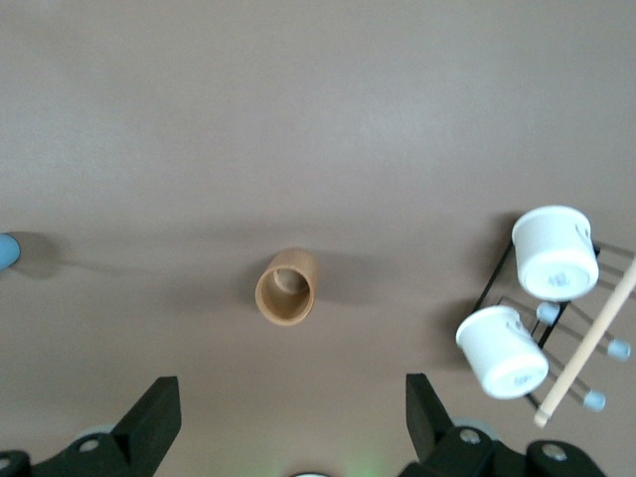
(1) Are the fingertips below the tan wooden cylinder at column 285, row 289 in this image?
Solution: yes
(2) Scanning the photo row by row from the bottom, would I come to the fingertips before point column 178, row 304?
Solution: yes
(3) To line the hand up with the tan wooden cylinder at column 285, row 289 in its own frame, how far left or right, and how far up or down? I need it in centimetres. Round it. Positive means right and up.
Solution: -4, -7
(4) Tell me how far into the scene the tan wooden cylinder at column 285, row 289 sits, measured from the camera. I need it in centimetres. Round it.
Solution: 59
